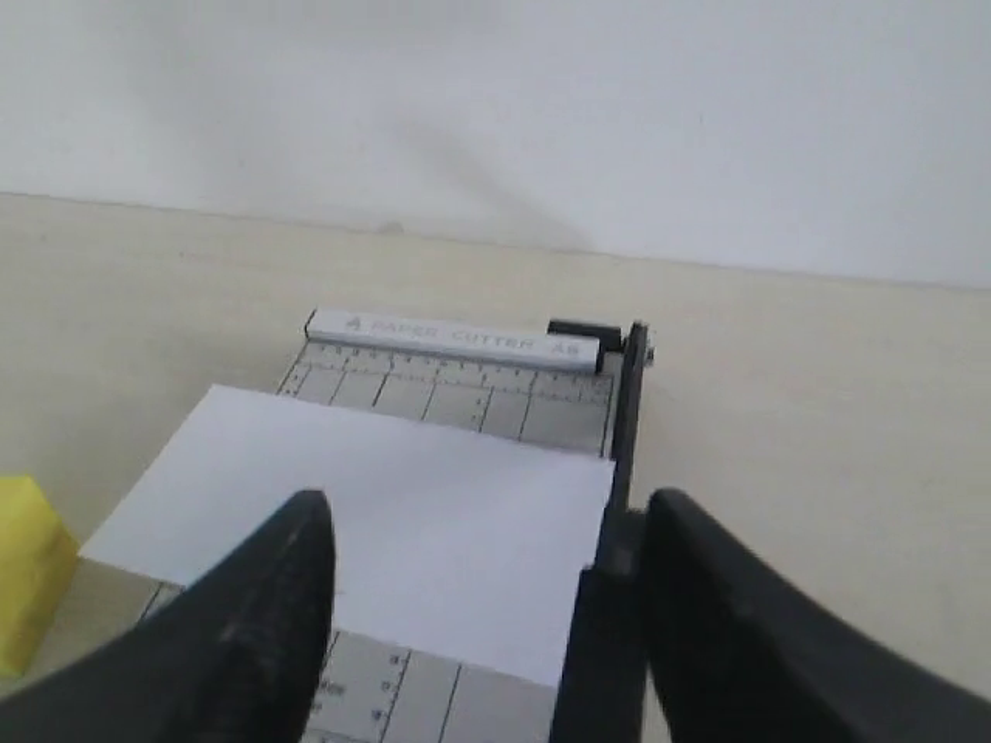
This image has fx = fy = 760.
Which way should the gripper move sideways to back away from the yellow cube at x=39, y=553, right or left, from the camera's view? Right.
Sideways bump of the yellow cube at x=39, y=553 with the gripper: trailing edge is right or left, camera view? Right.
